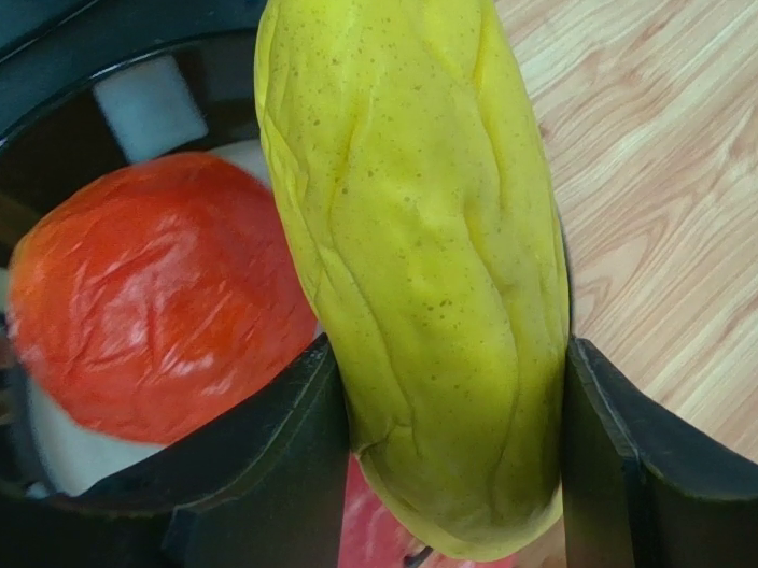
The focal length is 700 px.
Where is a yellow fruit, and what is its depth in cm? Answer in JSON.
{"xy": [417, 214], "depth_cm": 11.0}
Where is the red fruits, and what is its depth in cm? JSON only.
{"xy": [159, 294], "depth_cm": 15.8}
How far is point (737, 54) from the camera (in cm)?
32.9
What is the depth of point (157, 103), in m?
0.194
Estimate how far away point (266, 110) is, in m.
0.116
